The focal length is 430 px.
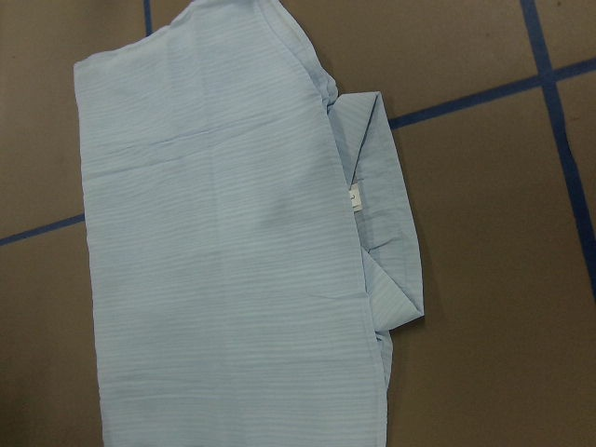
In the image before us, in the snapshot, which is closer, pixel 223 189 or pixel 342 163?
pixel 342 163

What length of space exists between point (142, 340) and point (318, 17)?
39.3 centimetres

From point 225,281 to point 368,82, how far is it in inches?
9.48

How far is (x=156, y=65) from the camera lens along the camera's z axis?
0.521 m

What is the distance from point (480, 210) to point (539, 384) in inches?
5.35

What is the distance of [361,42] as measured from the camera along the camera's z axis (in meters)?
0.405

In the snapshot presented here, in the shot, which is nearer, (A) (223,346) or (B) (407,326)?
(B) (407,326)

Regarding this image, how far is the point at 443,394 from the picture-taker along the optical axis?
0.345 meters

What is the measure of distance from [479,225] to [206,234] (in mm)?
269

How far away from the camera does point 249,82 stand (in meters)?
0.458

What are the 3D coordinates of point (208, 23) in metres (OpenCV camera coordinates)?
(-0.104, -0.227, 0.493)

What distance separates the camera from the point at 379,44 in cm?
39.8

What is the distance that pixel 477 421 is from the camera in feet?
1.093

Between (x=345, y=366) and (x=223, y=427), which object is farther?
(x=223, y=427)

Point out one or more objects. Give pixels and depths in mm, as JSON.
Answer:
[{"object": "shirt", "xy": [224, 262], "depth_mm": 447}]

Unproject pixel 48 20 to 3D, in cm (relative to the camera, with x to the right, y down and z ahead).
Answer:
(-36.7, -29.6, 62.8)

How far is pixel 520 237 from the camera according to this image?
13.08 inches

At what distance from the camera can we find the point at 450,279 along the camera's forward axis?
0.352m
